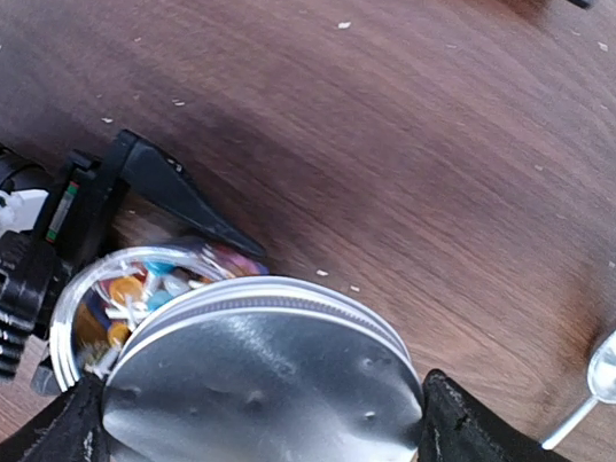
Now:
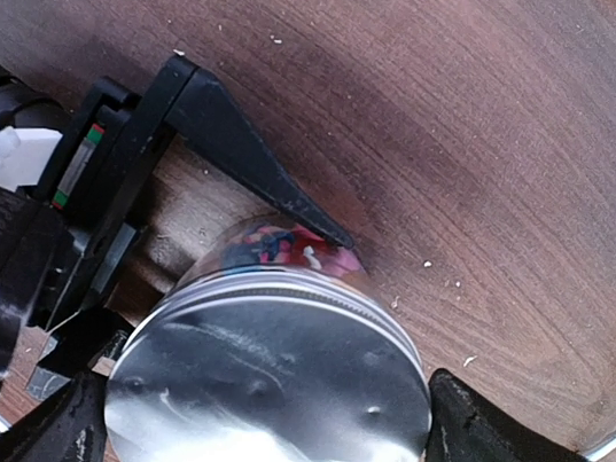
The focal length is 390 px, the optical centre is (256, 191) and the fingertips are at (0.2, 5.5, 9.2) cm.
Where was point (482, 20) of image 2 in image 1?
[352, 59]
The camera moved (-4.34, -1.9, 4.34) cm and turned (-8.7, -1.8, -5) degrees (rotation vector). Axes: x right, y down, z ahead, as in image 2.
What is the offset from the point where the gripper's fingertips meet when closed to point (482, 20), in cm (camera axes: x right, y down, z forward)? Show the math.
In image 1: (352, 59)
Lens distortion: too large to triangulate
Depth by eye ~ 16.4 cm
Right of the camera ~ 11.6 cm
Down from the camera ~ -8.8 cm
Offset = (right, down, depth) - fingertips = (11.6, -8.8, 16.4) - (0.2, 5.5, 9.2) = (11.4, -14.3, 7.2) cm
Between the fingers? no
